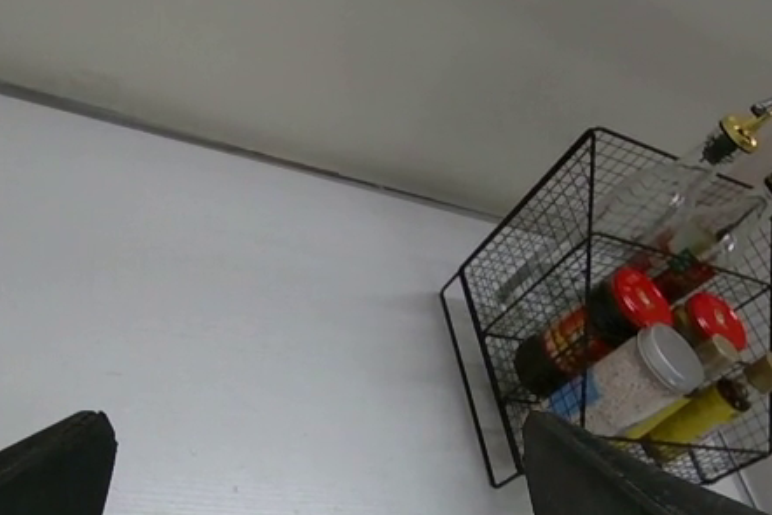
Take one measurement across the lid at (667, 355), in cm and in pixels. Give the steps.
Real size ~ 6.0 cm
Edges: (642, 330), (697, 385)
Size in the image = sqrt((697 - 642)**2 + (385 - 330)**2) = 78 px
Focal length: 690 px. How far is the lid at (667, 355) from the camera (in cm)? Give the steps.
Depth = focal length * real size / size in the image = 690 * 6.0 / 78 = 53.1 cm
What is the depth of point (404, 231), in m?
0.760
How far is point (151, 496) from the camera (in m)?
0.467
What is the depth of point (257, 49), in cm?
63.3
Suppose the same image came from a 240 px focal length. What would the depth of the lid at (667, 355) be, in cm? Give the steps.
Depth = focal length * real size / size in the image = 240 * 6.0 / 78 = 18.5 cm
